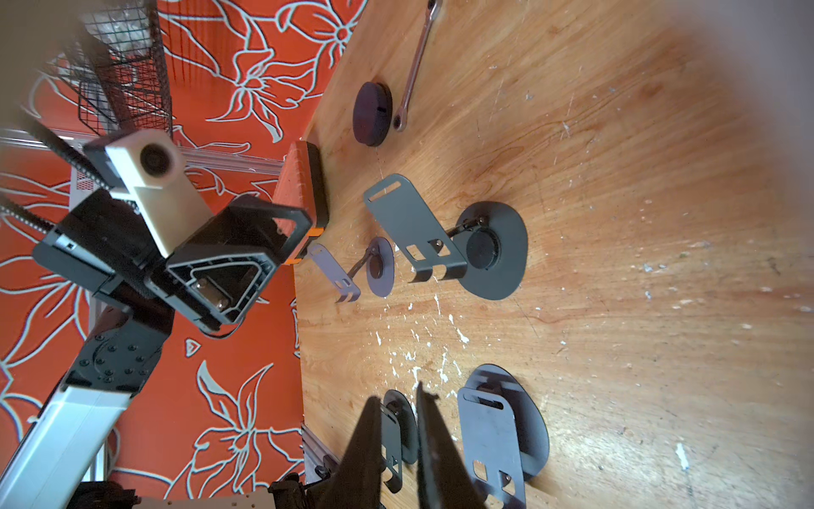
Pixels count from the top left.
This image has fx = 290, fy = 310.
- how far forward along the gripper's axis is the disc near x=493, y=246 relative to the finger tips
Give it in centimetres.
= 16.4
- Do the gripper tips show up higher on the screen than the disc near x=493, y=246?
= no
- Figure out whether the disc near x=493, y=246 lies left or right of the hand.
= right
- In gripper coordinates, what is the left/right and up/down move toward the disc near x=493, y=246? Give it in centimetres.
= 8.2 right; 2.3 down
